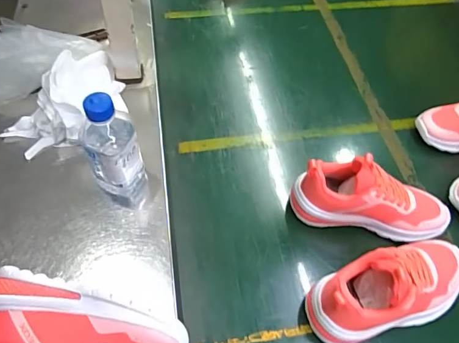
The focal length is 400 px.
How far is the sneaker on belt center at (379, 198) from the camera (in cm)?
53.5
